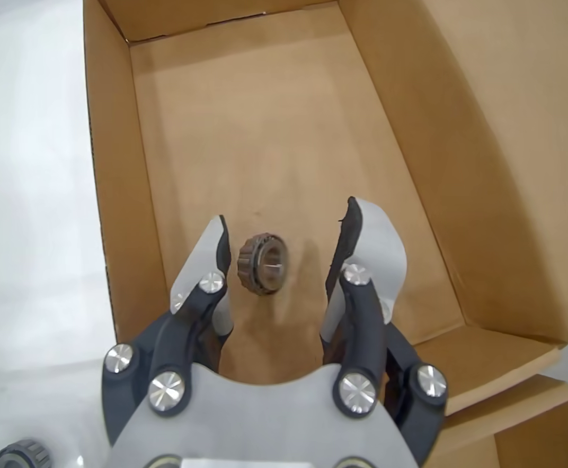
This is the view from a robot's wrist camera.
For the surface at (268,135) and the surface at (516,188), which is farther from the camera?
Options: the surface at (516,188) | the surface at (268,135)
the surface at (268,135)

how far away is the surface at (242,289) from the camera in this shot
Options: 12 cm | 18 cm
18 cm

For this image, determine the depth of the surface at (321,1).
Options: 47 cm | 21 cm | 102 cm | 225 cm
21 cm

